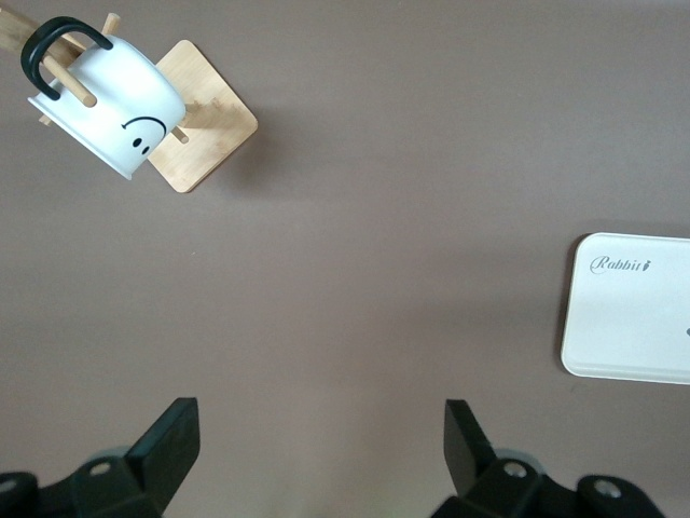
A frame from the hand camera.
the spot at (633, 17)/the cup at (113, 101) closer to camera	the cup at (113, 101)
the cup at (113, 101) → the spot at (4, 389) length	0.610 m
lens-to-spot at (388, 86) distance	0.599 m
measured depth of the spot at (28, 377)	0.674 m
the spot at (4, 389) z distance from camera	0.678 m
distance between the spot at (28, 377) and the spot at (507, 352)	0.768 m
